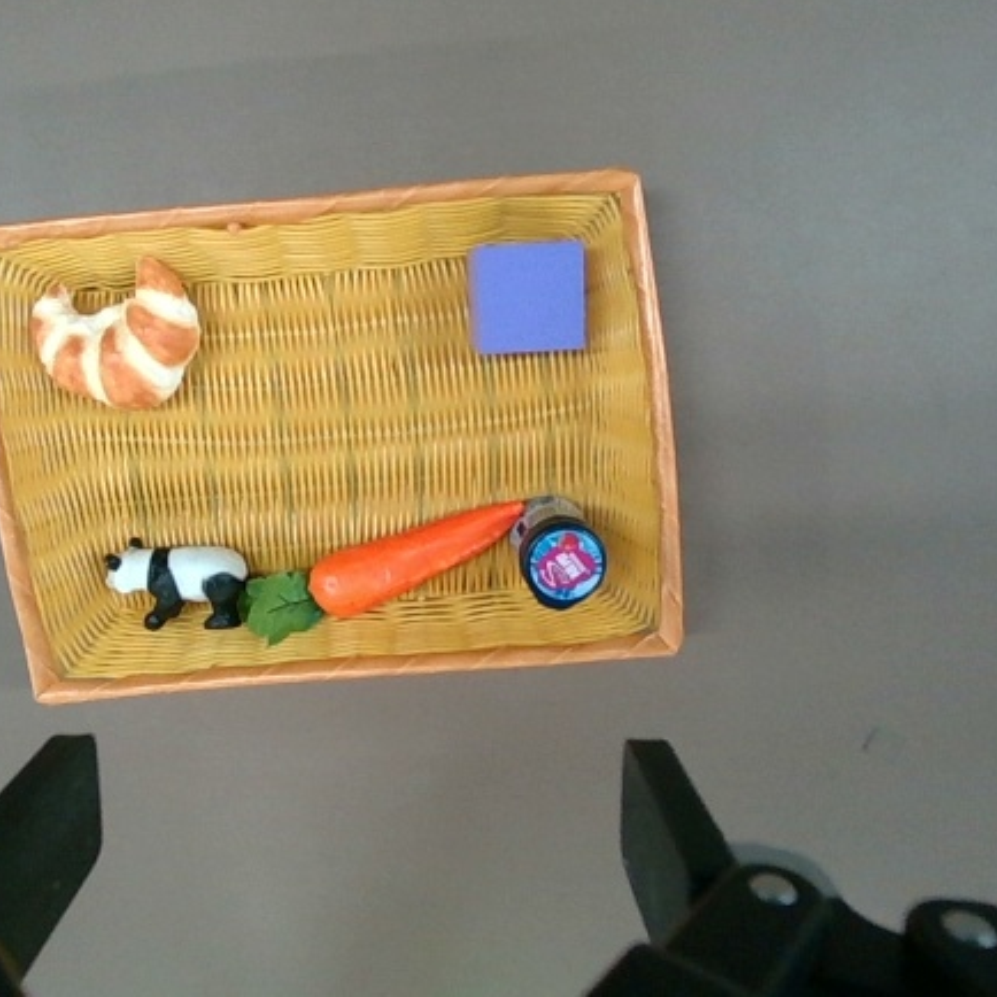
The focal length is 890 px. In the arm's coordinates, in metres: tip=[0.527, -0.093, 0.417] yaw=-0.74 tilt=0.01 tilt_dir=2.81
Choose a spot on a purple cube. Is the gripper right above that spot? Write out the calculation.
Purple cube: pixel (529, 297)
Spot straight below the gripper: (407, 492)
Error right in the image ≈ 0.072 m
Error up in the image ≈ 0.118 m
Image right, in the arm's axes = (cos(yaw), sin(yaw)) = (cos(-0.74), sin(-0.74)) = (0.738, -0.674)
Image up, in the arm's axes = (-sin(yaw), cos(yaw)) = (0.674, 0.738)
Move = error right * image right + error up * image up = 0.072 * (0.738, -0.674) + 0.118 * (0.674, 0.738) = (0.133, 0.039) m
New position = tip + move = (0.527, -0.093) + (0.133, 0.039) = (0.660, -0.054) m
Distance to move = sqrt(0.133^2 + 0.039^2) = 0.139 m
Lined up (within 0.02 m)? 0.139 >= 0.02, so no
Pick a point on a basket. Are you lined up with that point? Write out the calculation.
Basket: pixel (341, 416)
Spot straight below the gripper: (407, 492)
Error right in the image ≈ -0.042 m
Error up in the image ≈ 0.050 m
Image right, in the arm's axes = (cos(yaw), sin(yaw)) = (cos(-0.74), sin(-0.74)) = (0.738, -0.674)
Image up, in the arm's axes = (-sin(yaw), cos(yaw)) = (0.674, 0.738)
Move = error right * image right + error up * image up = -0.042 * (0.738, -0.674) + 0.050 * (0.674, 0.738) = (0.003, 0.065) m
New position = tip + move = (0.527, -0.093) + (0.003, 0.065) = (0.530, -0.028) m
Distance to move = sqrt(0.003^2 + 0.065^2) = 0.065 m
Lined up (within 0.02 m)? 0.065 >= 0.02, so no
